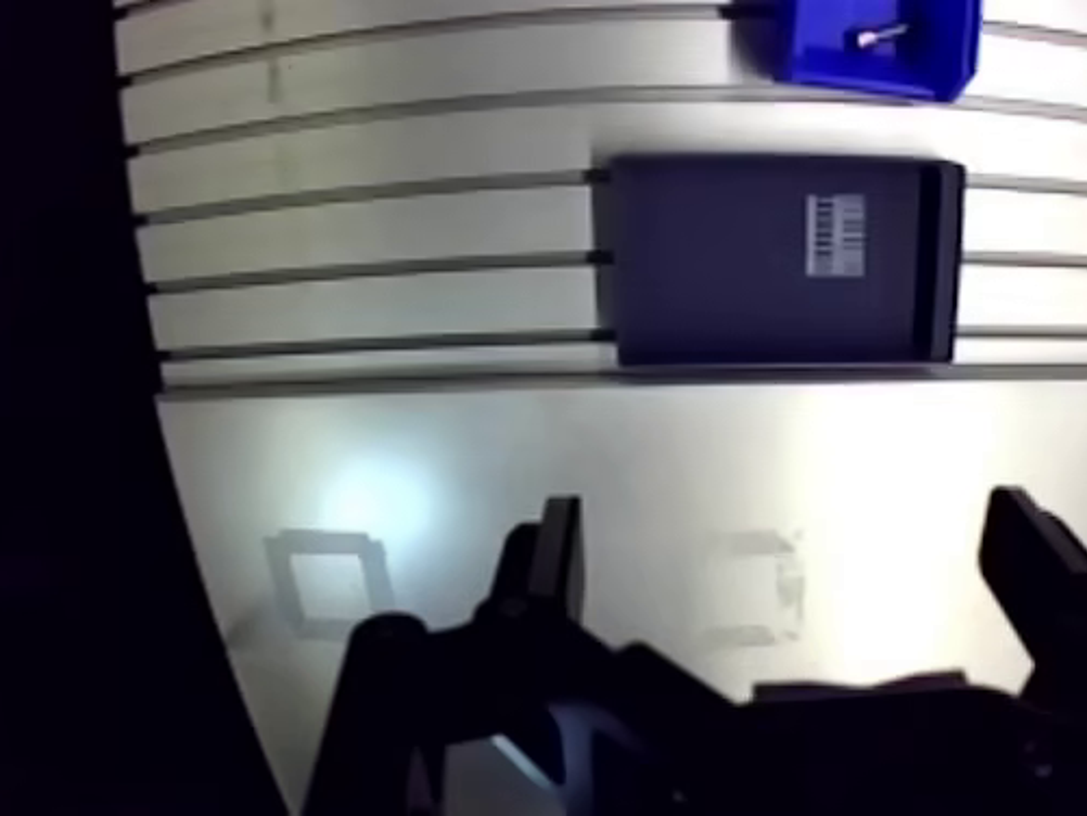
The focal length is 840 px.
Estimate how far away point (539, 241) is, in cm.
50.1
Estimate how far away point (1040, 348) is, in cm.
52.1
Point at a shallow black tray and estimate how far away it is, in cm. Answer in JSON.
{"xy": [701, 283], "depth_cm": 50.3}
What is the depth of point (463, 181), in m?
0.49
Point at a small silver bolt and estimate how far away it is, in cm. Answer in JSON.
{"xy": [875, 40], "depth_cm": 44.2}
